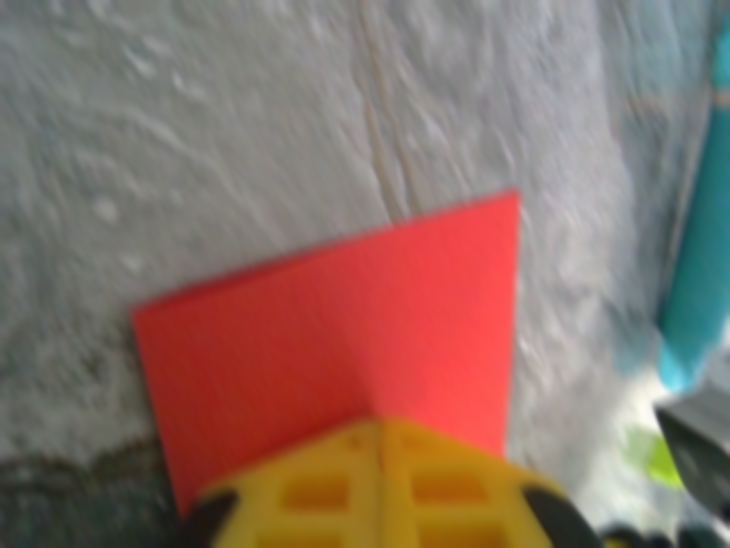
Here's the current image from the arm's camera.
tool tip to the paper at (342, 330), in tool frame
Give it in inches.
Left by 0.3 inches, up by 1.1 inches and forward by 0.0 inches

